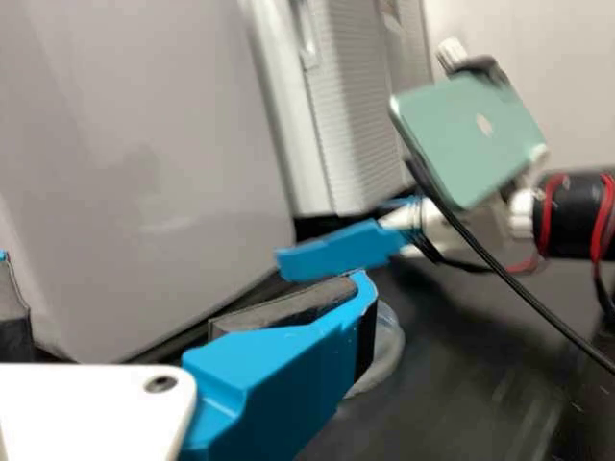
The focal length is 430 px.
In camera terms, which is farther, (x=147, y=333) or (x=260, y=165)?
(x=260, y=165)

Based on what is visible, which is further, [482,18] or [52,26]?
[482,18]

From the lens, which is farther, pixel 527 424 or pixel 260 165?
pixel 260 165

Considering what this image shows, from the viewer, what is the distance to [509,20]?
1.883 feet

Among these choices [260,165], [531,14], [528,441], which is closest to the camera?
[528,441]

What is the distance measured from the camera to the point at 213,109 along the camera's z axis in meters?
0.377

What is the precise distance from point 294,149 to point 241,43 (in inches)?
4.61

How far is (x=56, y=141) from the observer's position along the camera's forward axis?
28.2cm

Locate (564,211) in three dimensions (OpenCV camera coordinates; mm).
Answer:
(137, -8, 229)

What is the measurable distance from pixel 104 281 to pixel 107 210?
50 millimetres

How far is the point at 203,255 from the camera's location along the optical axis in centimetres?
37.0

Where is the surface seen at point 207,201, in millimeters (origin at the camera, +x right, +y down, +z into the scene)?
(-84, -22, 373)

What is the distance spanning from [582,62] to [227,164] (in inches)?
18.94

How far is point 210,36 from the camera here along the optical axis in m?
0.375

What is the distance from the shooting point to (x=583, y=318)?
25.3 centimetres

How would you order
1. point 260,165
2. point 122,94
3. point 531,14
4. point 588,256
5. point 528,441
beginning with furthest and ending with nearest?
point 531,14 > point 260,165 > point 122,94 > point 588,256 > point 528,441

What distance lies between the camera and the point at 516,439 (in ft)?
0.590

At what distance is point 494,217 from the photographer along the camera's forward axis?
0.257 m

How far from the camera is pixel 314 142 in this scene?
1.496ft

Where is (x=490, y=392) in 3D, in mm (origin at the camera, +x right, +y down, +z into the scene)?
(90, 80, 210)

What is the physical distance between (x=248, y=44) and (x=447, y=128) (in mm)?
257

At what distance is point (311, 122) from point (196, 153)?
0.450ft

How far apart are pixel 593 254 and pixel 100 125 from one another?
313 millimetres
